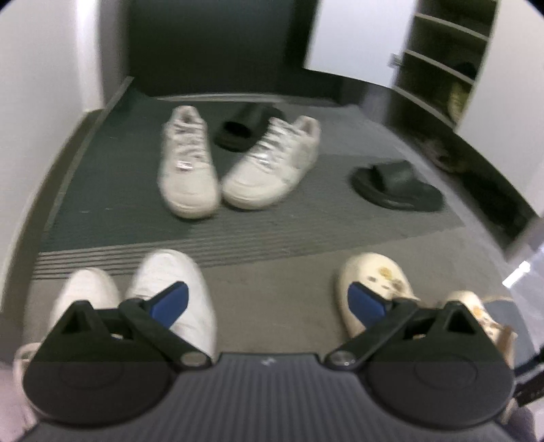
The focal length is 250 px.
Query: From the camera's viewpoint, on which side of the white sneaker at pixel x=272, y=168 is the black slide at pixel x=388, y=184 located: right or left?
Options: right | left
Result: right
Query: If the robot grabbed the white sneaker when it meant to grab the black slide, did it err to the right or left?
Options: left | right
Result: left
Query: After exchanging the two side halves of this picture, would the left half contain the shoe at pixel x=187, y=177?
Options: no | yes
Result: no
